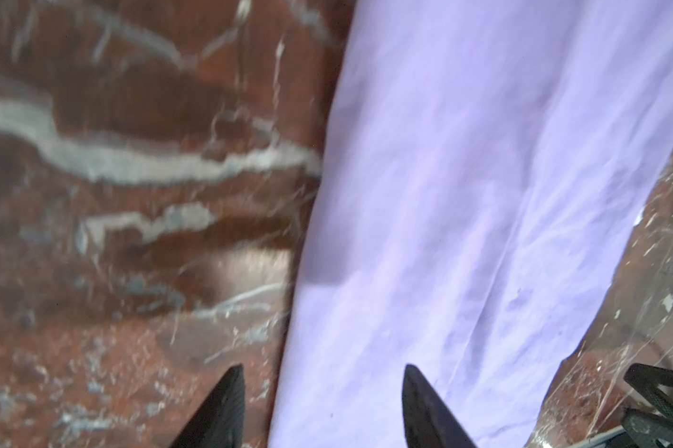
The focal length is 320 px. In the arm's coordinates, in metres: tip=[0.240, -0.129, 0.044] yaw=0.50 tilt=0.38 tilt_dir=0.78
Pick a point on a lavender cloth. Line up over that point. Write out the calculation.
Lavender cloth: pixel (538, 35)
Where the gripper would land: (288, 315)
Error right in the image: about 0.089 m
Error up in the image: about 0.093 m
Image right, in the arm's axes = (cos(yaw), sin(yaw)) = (cos(0.50), sin(0.50)) = (0.878, 0.479)
Image up, in the arm's axes = (-sin(yaw), cos(yaw)) = (-0.479, 0.878)
Move = error right * image right + error up * image up = 0.089 * (0.878, 0.479) + 0.093 * (-0.479, 0.878) = (0.034, 0.124) m
Target = tip + move = (0.240, -0.129) + (0.034, 0.124) = (0.274, -0.005) m
Distance to move = sqrt(0.034^2 + 0.124^2) = 0.129 m
Lined up to begin with (within 0.02 m)? 0.129 >= 0.02, so no
